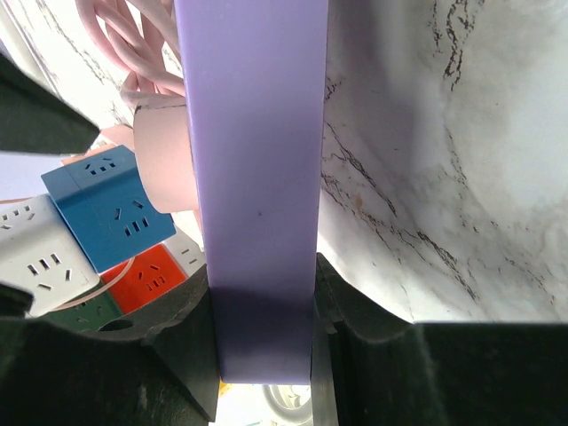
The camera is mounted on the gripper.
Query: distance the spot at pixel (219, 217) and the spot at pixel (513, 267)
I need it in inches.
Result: 3.5 inches
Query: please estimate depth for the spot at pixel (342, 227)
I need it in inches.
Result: 6.4 inches
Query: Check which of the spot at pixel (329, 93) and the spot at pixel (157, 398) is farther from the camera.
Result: the spot at pixel (329, 93)
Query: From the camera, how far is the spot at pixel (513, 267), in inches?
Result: 4.2 inches
